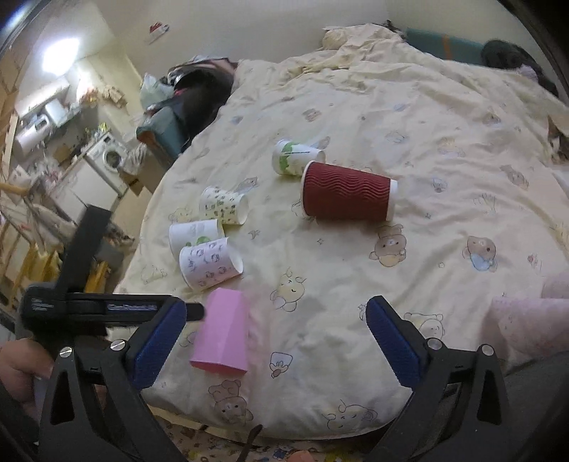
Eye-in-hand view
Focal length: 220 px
The cream quilt at (409, 149) appears at a camera distance of 336 millimetres.
The spot at pixel (177, 227) appears at a camera distance of 333 millimetres.
The spot at pixel (274, 52) appears at a camera distance of 1175 millimetres.
